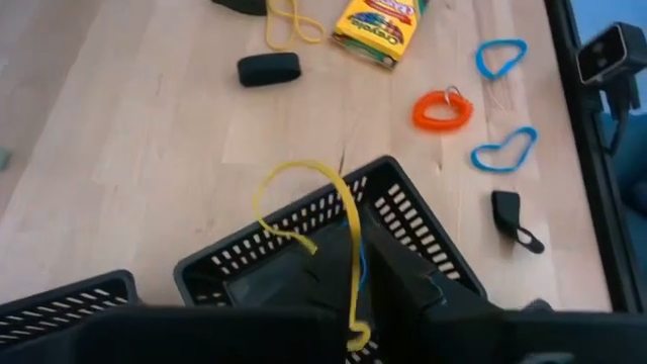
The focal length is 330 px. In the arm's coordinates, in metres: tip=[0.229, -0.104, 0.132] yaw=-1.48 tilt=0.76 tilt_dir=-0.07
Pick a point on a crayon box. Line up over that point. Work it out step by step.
Crayon box: at (376, 25)
Where the gripper would land: (311, 286)
Error right in the picture ≈ 0.059 m
Error up in the picture ≈ 0.248 m
Picture right, in the arm's axes = (cos(yaw), sin(yaw)) = (cos(-1.48), sin(-1.48)) = (0.091, -0.996)
Picture up, in the arm's axes = (-sin(yaw), cos(yaw)) = (0.996, 0.091)
Move = error right · picture right + error up · picture up = 0.059 · (0.091, -0.996) + 0.248 · (0.996, 0.091) = (0.252, -0.036) m
Target = tip + move = (0.229, -0.104) + (0.252, -0.036) = (0.481, -0.140) m
Distance to move = √(0.252² + (-0.036)²) = 0.255 m
Lined up before the move (within 0.02 m)? 0.255 ≥ 0.02, so no
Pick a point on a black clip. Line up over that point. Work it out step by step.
Black clip: at (506, 200)
Where the gripper would land: (311, 286)
Error right in the picture ≈ 0.162 m
Error up in the picture ≈ 0.071 m
Picture right, in the arm's axes = (cos(yaw), sin(yaw)) = (cos(-1.48), sin(-1.48)) = (0.091, -0.996)
Picture up, in the arm's axes = (-sin(yaw), cos(yaw)) = (0.996, 0.091)
Move = error right · picture right + error up · picture up = 0.162 · (0.091, -0.996) + 0.071 · (0.996, 0.091) = (0.085, -0.155) m
Target = tip + move = (0.229, -0.104) + (0.085, -0.155) = (0.314, -0.259) m
Distance to move = √(0.085² + (-0.155)²) = 0.177 m
Lined up before the move (within 0.02 m)? 0.177 ≥ 0.02, so no
